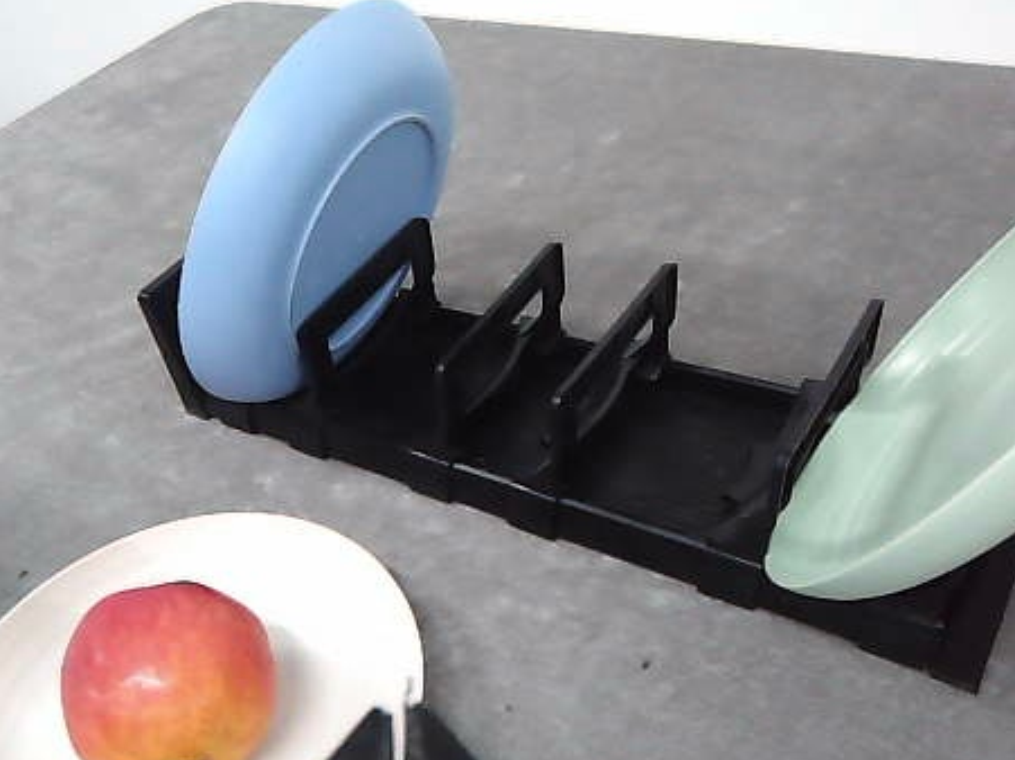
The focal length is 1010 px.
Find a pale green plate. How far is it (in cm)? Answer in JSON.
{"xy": [968, 432], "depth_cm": 39.6}
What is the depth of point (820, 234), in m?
0.57
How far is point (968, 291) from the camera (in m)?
0.42
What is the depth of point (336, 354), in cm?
50.5
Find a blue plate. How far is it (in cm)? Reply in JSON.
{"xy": [334, 156], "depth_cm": 41.8}
